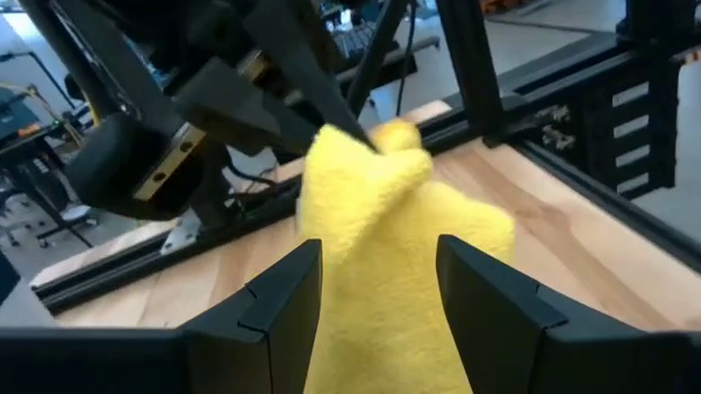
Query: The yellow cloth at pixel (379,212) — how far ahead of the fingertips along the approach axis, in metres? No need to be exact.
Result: 0.02 metres in the pointing direction.
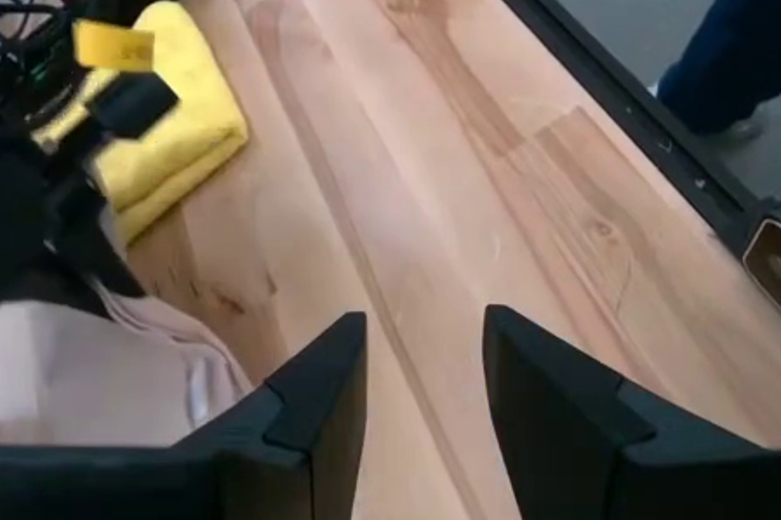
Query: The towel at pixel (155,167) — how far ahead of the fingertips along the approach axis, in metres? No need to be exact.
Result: 0.24 metres in the pointing direction.
